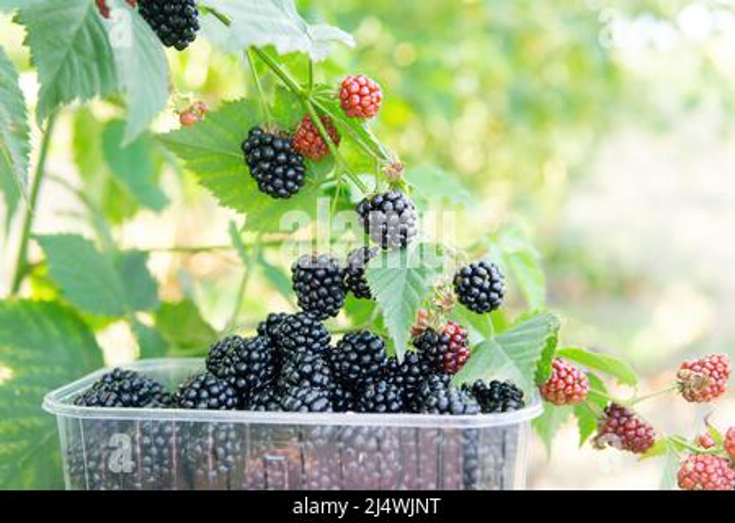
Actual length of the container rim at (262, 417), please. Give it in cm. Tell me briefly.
I'd say 17.6 centimetres.

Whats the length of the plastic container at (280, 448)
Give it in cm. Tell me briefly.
close to 15.7 centimetres

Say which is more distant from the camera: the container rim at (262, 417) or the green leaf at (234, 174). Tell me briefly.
Looks like the green leaf.

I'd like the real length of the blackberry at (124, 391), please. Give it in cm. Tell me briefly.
close to 3.2 centimetres

